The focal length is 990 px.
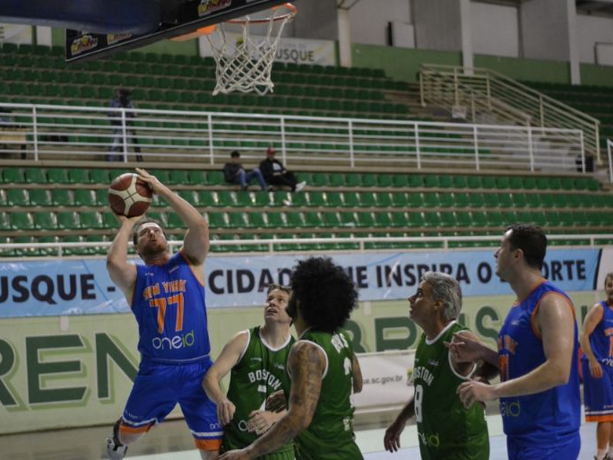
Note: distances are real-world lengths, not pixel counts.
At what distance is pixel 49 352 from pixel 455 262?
613cm

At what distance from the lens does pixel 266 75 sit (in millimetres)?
13035

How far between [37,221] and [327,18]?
41.8 ft

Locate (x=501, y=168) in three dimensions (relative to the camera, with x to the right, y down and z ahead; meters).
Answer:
(4.22, -1.34, 21.52)

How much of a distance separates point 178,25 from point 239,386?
277 centimetres

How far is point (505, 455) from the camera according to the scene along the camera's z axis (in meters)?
9.20

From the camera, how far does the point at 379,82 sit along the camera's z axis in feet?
79.7

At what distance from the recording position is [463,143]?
22.4 meters

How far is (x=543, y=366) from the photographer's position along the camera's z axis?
4.09 meters

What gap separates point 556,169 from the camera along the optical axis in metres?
22.5

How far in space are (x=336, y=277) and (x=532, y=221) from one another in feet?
49.9

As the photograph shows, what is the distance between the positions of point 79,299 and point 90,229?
8.63 feet

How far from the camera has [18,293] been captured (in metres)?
12.2

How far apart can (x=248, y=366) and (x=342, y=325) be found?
173 cm

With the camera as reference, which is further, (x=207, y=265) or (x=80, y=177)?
(x=80, y=177)

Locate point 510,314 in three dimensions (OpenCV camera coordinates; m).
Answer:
(0.91, 0.38, 4.45)

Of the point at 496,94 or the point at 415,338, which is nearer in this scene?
the point at 415,338

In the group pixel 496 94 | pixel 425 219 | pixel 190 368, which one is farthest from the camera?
pixel 496 94

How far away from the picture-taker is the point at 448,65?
26690 millimetres

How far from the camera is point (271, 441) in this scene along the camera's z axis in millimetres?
4054

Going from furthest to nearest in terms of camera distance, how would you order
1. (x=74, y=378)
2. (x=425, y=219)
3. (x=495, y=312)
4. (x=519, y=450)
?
(x=425, y=219) → (x=495, y=312) → (x=74, y=378) → (x=519, y=450)

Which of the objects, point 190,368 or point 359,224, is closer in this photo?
point 190,368

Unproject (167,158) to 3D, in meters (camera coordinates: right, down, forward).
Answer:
(-2.61, -1.34, 18.54)
